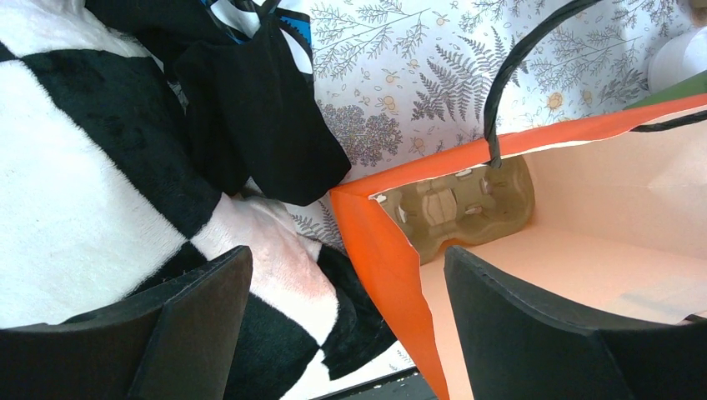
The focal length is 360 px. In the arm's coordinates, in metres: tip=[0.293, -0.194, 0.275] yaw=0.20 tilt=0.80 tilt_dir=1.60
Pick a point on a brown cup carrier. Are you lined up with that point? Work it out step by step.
Brown cup carrier: pixel (469, 206)
Spot straight below the gripper: (314, 202)
Error right in the picture ≈ 0.172 m
Error up in the picture ≈ -0.005 m
Picture right, in the arm's axes = (cos(yaw), sin(yaw)) = (cos(0.20), sin(0.20)) = (0.980, 0.199)
Picture up, in the arm's axes = (-sin(yaw), cos(yaw)) = (-0.199, 0.980)
Move = error right × picture right + error up × picture up = 0.172 × (0.980, 0.199) + (-0.005) × (-0.199, 0.980) = (0.170, 0.029) m
New position = tip + move = (0.293, -0.194) + (0.170, 0.029) = (0.463, -0.165) m
Distance to move = √(0.170² + 0.029²) = 0.172 m
Lined up (within 0.02 m)? 0.172 ≥ 0.02, so no
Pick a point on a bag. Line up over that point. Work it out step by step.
Bag: pixel (604, 246)
Spot straight below the gripper: (314, 202)
Error right in the picture ≈ 0.234 m
Error up in the picture ≈ -0.029 m
Picture right, in the arm's axes = (cos(yaw), sin(yaw)) = (cos(0.20), sin(0.20)) = (0.980, 0.199)
Picture up, in the arm's axes = (-sin(yaw), cos(yaw)) = (-0.199, 0.980)
Move = error right × picture right + error up × picture up = 0.234 × (0.980, 0.199) + (-0.029) × (-0.199, 0.980) = (0.235, 0.018) m
New position = tip + move = (0.293, -0.194) + (0.235, 0.018) = (0.528, -0.176) m
Distance to move = √(0.235² + 0.018²) = 0.236 m
Lined up already (within 0.02 m)? 0.236 ≥ 0.02, so no
